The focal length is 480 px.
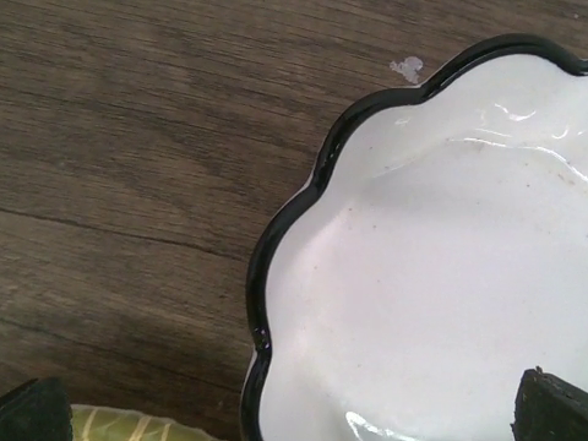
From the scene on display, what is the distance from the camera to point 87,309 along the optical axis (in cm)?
14.1

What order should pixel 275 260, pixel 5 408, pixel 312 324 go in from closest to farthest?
pixel 5 408 < pixel 275 260 < pixel 312 324

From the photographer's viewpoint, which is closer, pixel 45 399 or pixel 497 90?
pixel 45 399

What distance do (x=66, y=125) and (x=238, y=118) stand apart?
0.164ft

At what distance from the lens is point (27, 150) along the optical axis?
139 mm

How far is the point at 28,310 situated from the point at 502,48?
14.3 cm

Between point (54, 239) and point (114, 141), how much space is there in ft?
0.111

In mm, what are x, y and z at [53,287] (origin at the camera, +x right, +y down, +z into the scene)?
(-71, 20, 140)

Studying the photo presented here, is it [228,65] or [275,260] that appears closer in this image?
[275,260]

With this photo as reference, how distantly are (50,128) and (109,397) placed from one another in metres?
0.082

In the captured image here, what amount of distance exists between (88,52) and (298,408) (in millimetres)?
115

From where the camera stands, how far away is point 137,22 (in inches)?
5.51

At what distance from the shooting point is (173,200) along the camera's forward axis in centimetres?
14.2

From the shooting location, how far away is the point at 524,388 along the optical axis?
9.1cm

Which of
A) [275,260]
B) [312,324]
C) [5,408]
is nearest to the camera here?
[5,408]

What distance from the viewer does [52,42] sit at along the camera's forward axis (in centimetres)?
13.8

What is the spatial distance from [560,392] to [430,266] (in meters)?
0.059

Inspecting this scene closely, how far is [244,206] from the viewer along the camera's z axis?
144mm

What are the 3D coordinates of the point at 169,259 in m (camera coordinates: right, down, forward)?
(-0.037, 0.012, 0.142)

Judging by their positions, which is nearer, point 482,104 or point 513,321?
point 482,104

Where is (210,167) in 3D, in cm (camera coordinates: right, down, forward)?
(-2.5, -1.6, 14.3)

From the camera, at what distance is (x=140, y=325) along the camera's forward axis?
0.142 meters

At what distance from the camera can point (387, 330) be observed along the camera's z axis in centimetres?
13.8
